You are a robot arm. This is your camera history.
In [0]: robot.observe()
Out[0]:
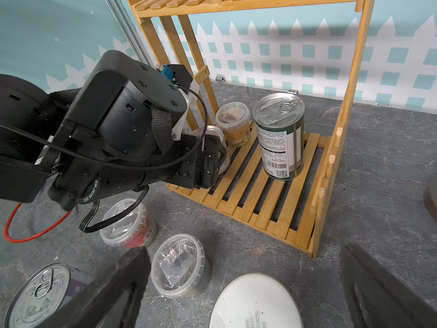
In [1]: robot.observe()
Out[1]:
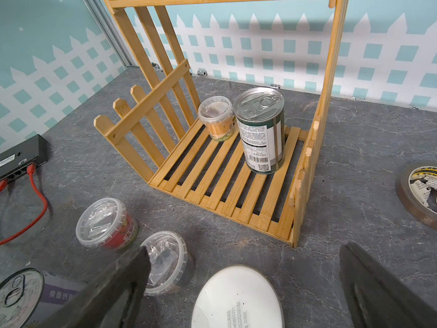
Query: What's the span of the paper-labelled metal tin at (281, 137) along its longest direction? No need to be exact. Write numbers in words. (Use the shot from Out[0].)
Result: One hundred forty-one millimetres
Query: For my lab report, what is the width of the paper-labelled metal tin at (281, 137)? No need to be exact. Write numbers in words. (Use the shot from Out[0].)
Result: Sixty-nine millimetres
